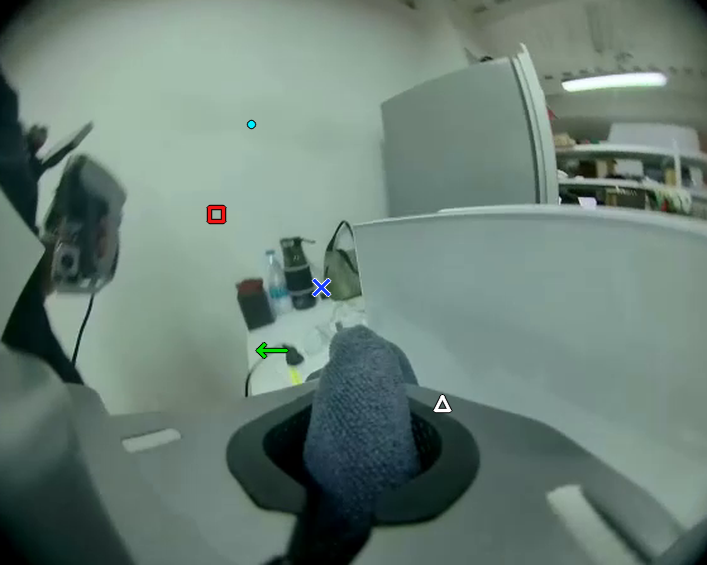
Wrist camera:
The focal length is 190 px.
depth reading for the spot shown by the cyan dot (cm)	51.3
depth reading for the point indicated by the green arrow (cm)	43.7
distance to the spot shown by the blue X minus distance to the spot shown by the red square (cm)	21.9
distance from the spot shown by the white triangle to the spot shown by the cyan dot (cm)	84.8
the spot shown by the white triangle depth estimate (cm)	7.3
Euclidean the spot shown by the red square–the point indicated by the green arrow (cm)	45.8
